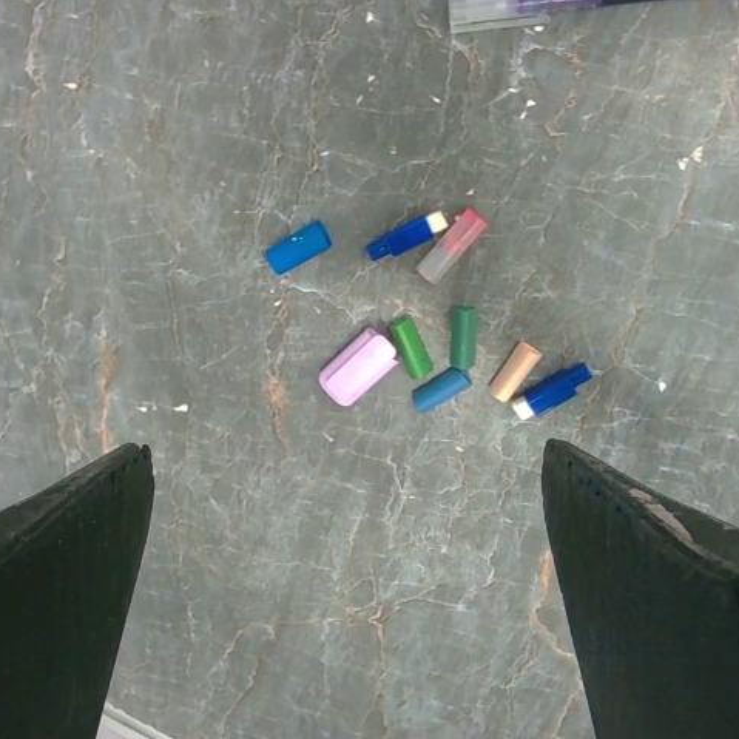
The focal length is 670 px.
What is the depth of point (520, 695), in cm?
39.9
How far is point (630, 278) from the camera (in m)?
0.320
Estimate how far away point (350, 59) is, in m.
0.313
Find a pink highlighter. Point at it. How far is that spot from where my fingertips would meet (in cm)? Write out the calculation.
Where the fingertips would meet: pixel (344, 454), depth ≈ 14.9 cm
Pink highlighter: pixel (358, 367), depth ≈ 33.9 cm
Forward = object depth - fingertip depth = 33.9 - 14.9 = 19.0 cm
Right of the fingertips ≈ 0.5 cm
Down from the fingertips ≈ -2.0 cm
Total distance = √(forward² + right² + down²) = √(19.0² + 0.5² + (-2.0)²) = 19.1 cm
